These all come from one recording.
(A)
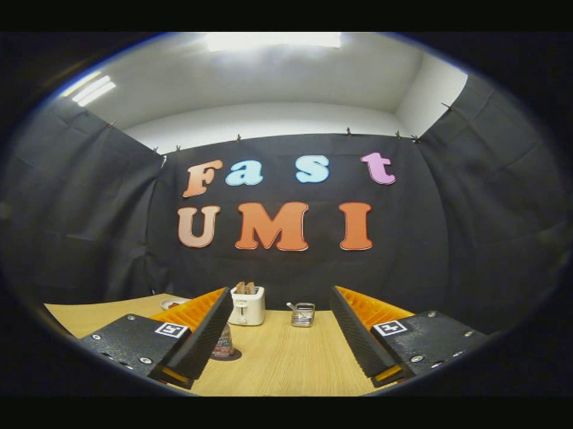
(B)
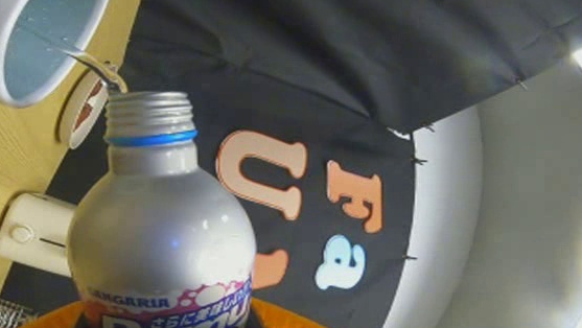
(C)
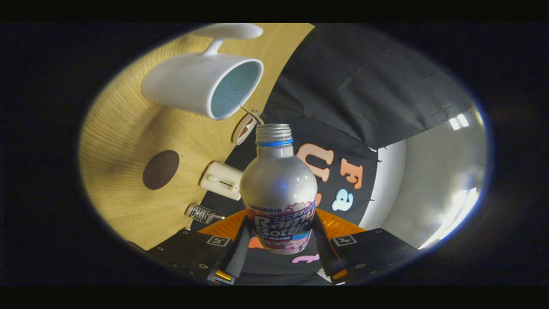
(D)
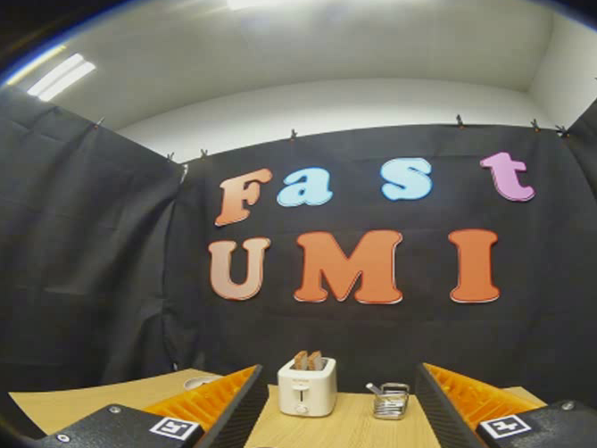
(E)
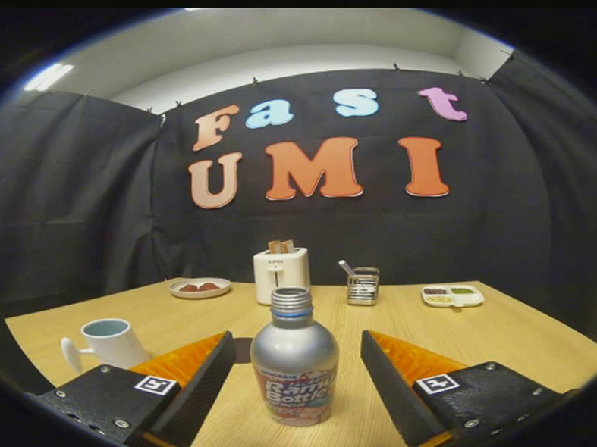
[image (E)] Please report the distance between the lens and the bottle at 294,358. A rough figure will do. Roughly 16 centimetres
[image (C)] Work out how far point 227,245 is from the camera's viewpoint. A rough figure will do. Roughly 7 centimetres
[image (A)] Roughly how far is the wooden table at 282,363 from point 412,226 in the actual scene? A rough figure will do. Roughly 102 centimetres
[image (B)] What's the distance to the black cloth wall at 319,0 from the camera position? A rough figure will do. Roughly 81 centimetres
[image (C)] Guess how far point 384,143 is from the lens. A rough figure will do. Roughly 97 centimetres
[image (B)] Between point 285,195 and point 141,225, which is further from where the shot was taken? Point 285,195
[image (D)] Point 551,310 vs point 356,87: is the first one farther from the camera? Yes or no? No
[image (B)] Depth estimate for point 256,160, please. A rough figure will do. Roughly 108 centimetres
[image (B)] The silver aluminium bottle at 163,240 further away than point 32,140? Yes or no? No
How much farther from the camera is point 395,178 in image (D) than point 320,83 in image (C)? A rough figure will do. 38 centimetres
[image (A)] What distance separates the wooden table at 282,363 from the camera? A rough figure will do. Roughly 37 centimetres
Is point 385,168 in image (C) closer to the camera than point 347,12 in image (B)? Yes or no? No
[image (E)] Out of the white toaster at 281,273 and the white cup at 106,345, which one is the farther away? The white toaster
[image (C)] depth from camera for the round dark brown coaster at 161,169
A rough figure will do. Roughly 19 centimetres
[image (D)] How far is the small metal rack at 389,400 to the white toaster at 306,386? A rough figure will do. Roughly 23 centimetres
